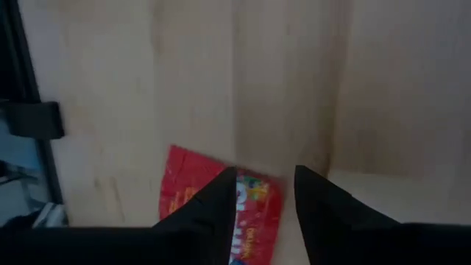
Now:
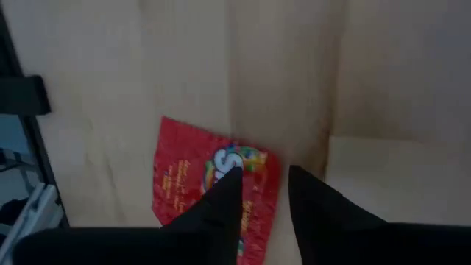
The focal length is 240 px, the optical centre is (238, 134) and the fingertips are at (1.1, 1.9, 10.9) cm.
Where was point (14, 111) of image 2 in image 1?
[28, 135]
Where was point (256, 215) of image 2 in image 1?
[258, 241]
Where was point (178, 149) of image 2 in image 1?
[185, 175]
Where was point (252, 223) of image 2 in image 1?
[254, 249]
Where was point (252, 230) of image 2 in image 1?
[254, 256]
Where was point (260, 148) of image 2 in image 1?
[263, 177]
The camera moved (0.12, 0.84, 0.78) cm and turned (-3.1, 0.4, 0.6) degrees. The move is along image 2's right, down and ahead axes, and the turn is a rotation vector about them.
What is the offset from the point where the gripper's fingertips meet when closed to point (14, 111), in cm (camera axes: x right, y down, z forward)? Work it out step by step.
In image 1: (28, 135)
Lens distortion: small
Without the rotation = (28, 135) rotated by (3.1, -0.4, -0.6) degrees = (25, 124)
Parallax in y = 124 − 111 = 13 px
Pixels from centre = 124 − 134 = -10 px
Depth = (focal length × move down − pixels from centre × move ahead) ÷ parallax = (240 × 0.84 − (-10) × 0.78) ÷ 13 = (201.6 − (-7.8)) ÷ 13 = 209.4 ÷ 13 = 16.1 cm
Right of the camera ≈ -15.2 cm
Down from the camera ≈ -1.6 cm
Offset = (right, down, depth) − fingertips = (-15.2, -1.6, 16.1) − (1.1, 1.9, 10.9) = (-16.3, -3.5, 5.2) cm
Between the fingers? no
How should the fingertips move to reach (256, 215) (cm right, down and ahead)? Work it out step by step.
In image 1: (258, 241)
Lens distortion: small
Without the rotation = (258, 241) rotated by (3.1, -0.4, -0.6) degrees = (257, 226)
Parallax in y = 226 − 215 = 11 px
Pixels from centre = 226 − 134 = 92 px
Depth = (focal length × move down − pixels from centre × move ahead) ÷ parallax = (240 × 0.84 − 92 × 0.78) ÷ 11 = (201.6 − 71.76) ÷ 11 = 129.84 ÷ 11 = 11.8 cm
Right of the camera = (x − centre x) × depth ÷ focal length = (256 − 238) × 11.8 ÷ 240 = 0.9 cm
Down from the camera = (y − centre y) × depth ÷ focal length = (215 − 134) × 11.8 ÷ 240 = 4.0 cm
Offset = (right, down, depth) − fingertips = (0.9, 4.0, 11.8) − (1.1, 1.9, 10.9) = (-0.2, 2.1, 0.9) cm
Between the fingers? no
